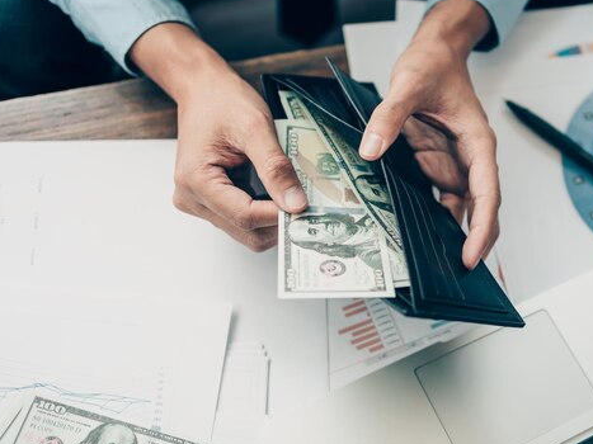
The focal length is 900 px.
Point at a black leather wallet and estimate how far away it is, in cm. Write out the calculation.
Pixel: (409, 208)
Endpoints: (313, 76), (498, 325)
Span in pixels = √((498 - 313)² + (325 - 76)²) = 310 px
Physical span ≈ 17.4 cm
Depth = focal length · physical span / span in pixels = 900 · 17.4 / 310 = 50.5 cm
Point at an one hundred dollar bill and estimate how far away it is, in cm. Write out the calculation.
Pixel: (356, 180)
Endpoints: (290, 91), (409, 284)
Span in pixels = √((409 - 290)² + (284 - 91)²) = 227 px
Physical span ≈ 13.3 cm
Depth = focal length · physical span / span in pixels = 900 · 13.3 / 227 = 52.7 cm
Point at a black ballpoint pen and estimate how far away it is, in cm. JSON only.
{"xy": [584, 159], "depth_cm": 62.9}
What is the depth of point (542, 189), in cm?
62.7
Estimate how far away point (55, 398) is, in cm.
53.1
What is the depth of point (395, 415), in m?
0.538
